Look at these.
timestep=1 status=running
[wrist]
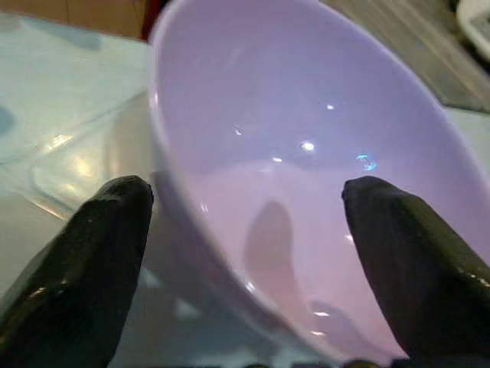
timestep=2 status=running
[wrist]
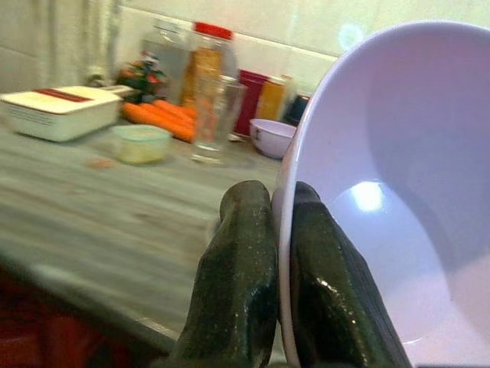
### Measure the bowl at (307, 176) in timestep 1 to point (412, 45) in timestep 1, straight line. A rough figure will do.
0.33 m

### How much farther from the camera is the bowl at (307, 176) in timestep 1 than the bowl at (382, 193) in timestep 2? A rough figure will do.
0.03 m

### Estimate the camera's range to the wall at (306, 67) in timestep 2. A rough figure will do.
0.83 m

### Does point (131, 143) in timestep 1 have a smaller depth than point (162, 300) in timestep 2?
yes

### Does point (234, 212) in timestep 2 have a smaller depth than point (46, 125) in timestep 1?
yes

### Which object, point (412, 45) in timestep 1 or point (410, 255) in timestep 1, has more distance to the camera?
point (412, 45) in timestep 1

